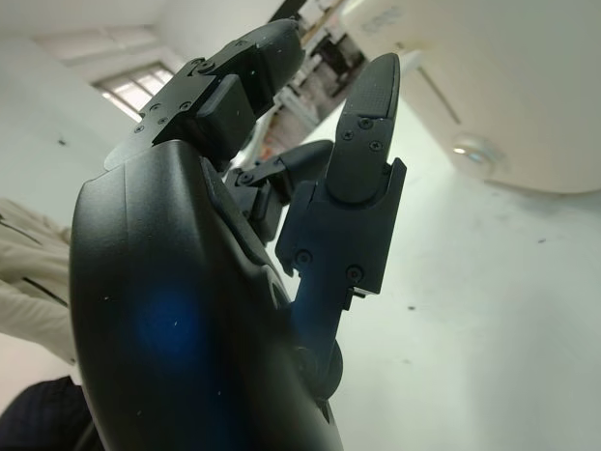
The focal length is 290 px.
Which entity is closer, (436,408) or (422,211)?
(436,408)

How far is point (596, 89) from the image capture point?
0.402 feet

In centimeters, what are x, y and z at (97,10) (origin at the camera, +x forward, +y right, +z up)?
(317.2, -239.5, 253.8)

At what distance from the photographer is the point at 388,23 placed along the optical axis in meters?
0.14

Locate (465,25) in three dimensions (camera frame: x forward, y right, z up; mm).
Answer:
(124, 72, 87)

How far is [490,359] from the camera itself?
15.5 cm

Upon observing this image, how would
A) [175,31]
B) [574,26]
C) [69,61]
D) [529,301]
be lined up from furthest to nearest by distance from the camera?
[175,31], [69,61], [529,301], [574,26]

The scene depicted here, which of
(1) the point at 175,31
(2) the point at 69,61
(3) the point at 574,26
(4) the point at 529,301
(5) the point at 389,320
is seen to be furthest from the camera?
(1) the point at 175,31

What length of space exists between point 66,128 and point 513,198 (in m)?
3.61

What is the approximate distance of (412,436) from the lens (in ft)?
0.53

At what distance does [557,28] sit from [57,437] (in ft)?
4.60

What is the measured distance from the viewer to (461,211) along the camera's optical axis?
21.9 cm

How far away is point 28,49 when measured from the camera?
260.3 cm

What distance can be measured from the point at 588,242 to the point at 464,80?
0.346 feet

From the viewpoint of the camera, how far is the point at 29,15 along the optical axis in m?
2.57

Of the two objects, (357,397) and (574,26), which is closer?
(574,26)

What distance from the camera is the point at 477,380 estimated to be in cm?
15.4

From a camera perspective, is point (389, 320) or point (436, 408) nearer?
point (436, 408)

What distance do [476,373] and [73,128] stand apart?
3.66 m

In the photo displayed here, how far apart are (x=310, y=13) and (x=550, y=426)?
3.70 meters

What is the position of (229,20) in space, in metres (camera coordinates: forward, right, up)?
(3.831, -0.978, 2.820)

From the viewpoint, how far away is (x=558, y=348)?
0.447 feet

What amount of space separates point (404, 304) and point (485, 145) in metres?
0.12
